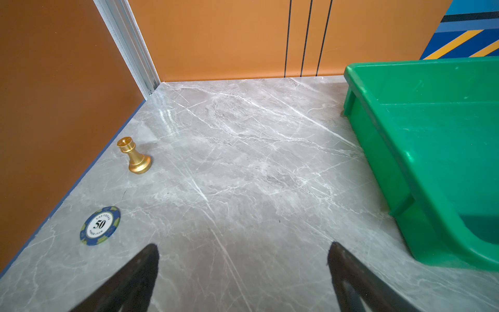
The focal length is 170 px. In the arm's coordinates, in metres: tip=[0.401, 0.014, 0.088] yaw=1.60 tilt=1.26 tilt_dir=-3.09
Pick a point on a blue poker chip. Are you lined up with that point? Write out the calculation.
Blue poker chip: pixel (99, 226)
Going straight down, the gripper lands at: (250, 284)
Gap right in the image ≈ -0.165 m
Gap up in the image ≈ 0.053 m
Image right, in the arm's axes = (cos(yaw), sin(yaw)) = (cos(1.60), sin(1.60)) = (-0.029, 1.000)
Image up, in the arm's axes = (-sin(yaw), cos(yaw)) = (-1.000, -0.029)
Move = gap right * image right + gap up * image up = -0.165 * (-0.029, 1.000) + 0.053 * (-1.000, -0.029) = (-0.048, -0.167) m
New position = tip + move = (0.401, 0.014) + (-0.048, -0.167) = (0.353, -0.153) m
Distance to move = sqrt((-0.048)^2 + (-0.167)^2) = 0.174 m
Lined up (within 0.02 m)? 0.174 >= 0.02, so no
